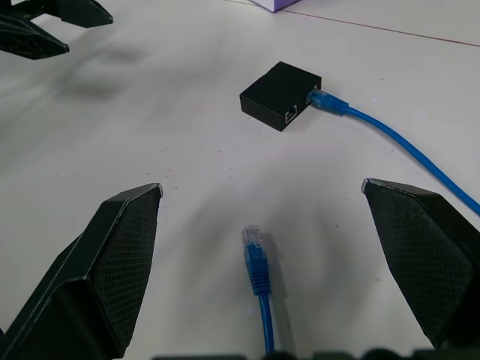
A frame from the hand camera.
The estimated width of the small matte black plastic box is 55mm.
